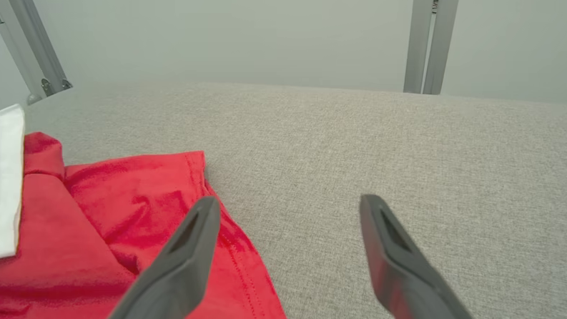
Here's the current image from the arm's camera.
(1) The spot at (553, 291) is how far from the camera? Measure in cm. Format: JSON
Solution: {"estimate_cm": 19.9}
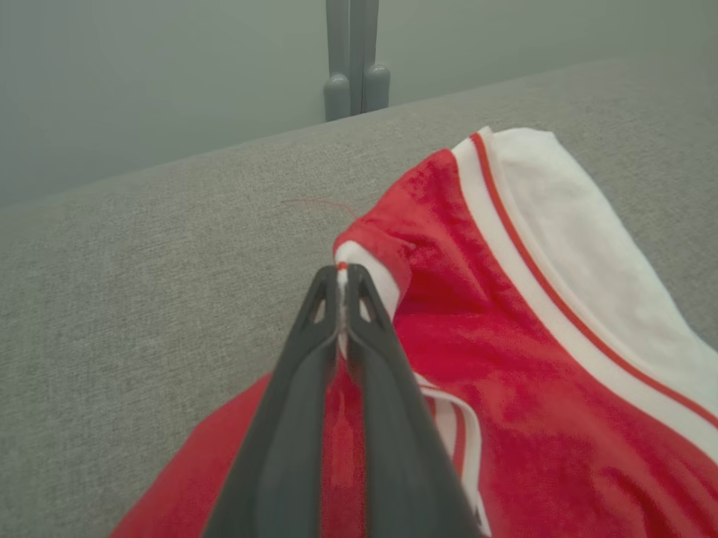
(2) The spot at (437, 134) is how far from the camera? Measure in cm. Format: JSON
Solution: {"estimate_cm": 25.6}
